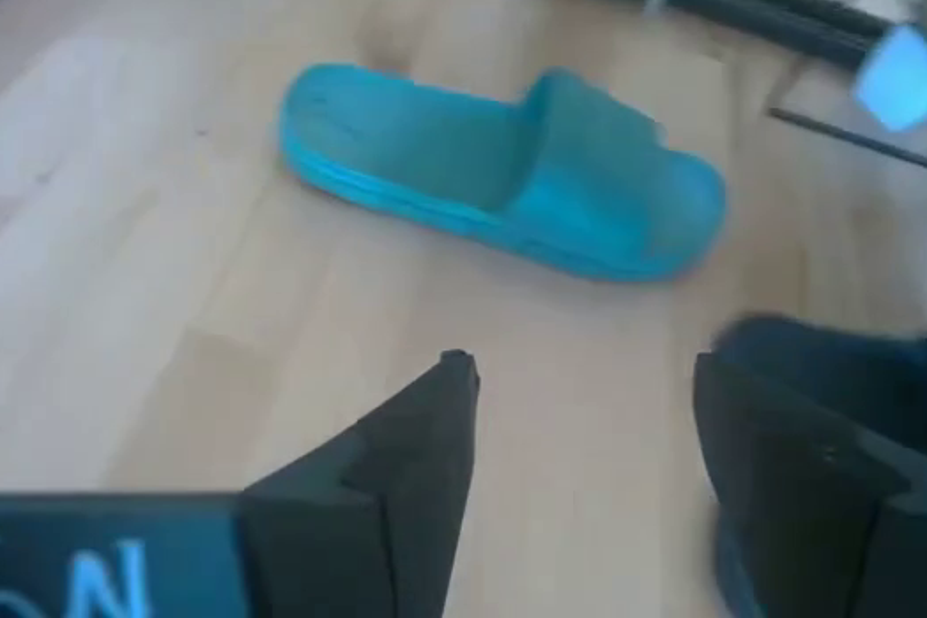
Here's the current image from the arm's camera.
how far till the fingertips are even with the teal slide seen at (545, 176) That'd be 0.193 m.
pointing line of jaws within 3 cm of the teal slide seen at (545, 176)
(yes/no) yes
